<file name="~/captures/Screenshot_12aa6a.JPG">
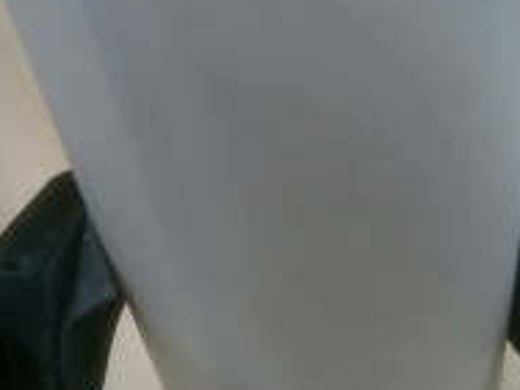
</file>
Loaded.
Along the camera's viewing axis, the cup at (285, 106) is 51mm out.
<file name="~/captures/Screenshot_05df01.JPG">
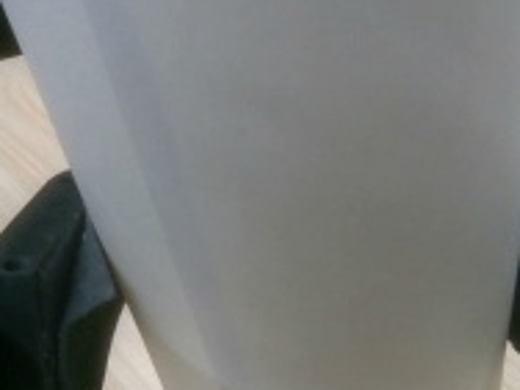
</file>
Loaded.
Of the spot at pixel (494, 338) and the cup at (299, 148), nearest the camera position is the cup at (299, 148).
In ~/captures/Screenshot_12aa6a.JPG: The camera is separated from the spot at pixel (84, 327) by 70mm.
